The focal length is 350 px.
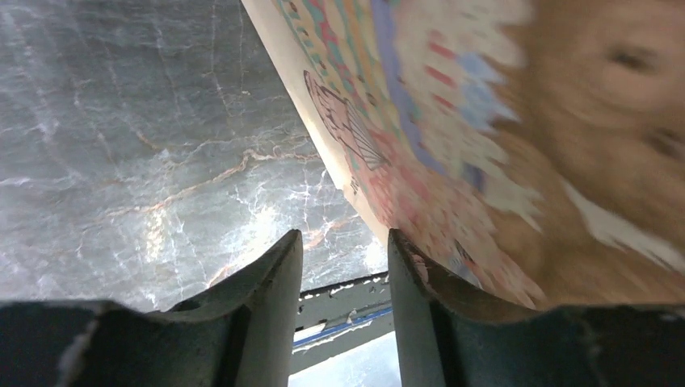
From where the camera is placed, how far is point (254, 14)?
0.121 meters

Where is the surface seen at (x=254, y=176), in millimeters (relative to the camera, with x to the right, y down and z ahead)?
(-45, -9, 166)

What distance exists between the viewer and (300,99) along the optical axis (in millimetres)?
148

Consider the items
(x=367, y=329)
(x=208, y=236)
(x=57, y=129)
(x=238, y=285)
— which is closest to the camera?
(x=238, y=285)

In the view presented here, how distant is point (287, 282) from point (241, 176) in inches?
2.94

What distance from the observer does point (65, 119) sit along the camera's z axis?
0.109 m

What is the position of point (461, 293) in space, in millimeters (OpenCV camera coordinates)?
(27, 24, 83)

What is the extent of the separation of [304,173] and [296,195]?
0.046 feet

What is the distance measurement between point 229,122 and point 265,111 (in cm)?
1.6

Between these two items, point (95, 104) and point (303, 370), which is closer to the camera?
point (95, 104)

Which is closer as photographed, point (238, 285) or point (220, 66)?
point (238, 285)

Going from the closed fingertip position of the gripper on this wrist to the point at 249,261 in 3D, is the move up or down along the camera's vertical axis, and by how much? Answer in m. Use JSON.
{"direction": "down", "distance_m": 0.020}

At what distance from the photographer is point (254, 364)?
6.8cm

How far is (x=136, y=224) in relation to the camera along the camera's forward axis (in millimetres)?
146

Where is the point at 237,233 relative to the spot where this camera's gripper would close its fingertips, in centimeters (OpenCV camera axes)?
(-5.6, 0.2, 3.3)

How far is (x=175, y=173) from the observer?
5.59 inches

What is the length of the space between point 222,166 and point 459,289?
112mm

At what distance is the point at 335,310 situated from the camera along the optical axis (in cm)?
30.5

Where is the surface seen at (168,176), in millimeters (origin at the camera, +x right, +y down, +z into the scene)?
(-73, -8, 141)

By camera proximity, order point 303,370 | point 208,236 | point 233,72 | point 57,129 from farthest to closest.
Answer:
point 303,370 > point 208,236 > point 233,72 > point 57,129

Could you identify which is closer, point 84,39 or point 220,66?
point 84,39

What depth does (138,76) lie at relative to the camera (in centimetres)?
11.4

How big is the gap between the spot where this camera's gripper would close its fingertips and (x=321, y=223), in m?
0.071

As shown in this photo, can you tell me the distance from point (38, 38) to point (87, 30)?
1.2 cm

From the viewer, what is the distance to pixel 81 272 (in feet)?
0.474

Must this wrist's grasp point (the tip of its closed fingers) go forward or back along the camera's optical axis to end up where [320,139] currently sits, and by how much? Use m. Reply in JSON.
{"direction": "forward", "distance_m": 0.019}

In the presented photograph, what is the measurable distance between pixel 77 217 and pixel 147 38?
0.239 feet
